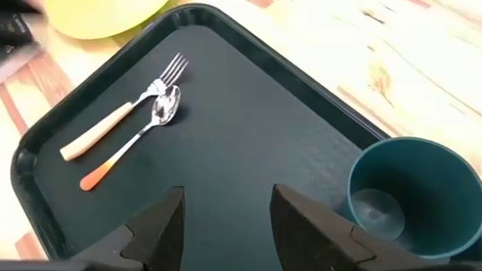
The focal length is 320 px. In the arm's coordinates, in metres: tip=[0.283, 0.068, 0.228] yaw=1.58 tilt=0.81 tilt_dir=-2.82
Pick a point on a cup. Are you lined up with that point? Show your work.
Cup: at (415, 194)
Where the gripper would land, going straight down: (283, 253)
Offset right in the image ≈ 0.117 m
Offset up in the image ≈ 0.043 m
Image right, in the arm's axes = (cos(yaw), sin(yaw)) = (cos(1.58), sin(1.58)) = (-0.009, 1.000)
Image up, in the arm's axes = (-sin(yaw), cos(yaw)) = (-1.000, -0.009)
Move = offset right × image right + offset up × image up = 0.117 × (-0.009, 1.000) + 0.043 × (-1.000, -0.009) = (-0.044, 0.117) m
Goal = tip + move = (0.283, 0.068) + (-0.044, 0.117) = (0.239, 0.185) m
Length of the move = √((-0.044)² + 0.117²) = 0.125 m
Lined up (within 0.02 m)? 0.125 ≥ 0.02, so no
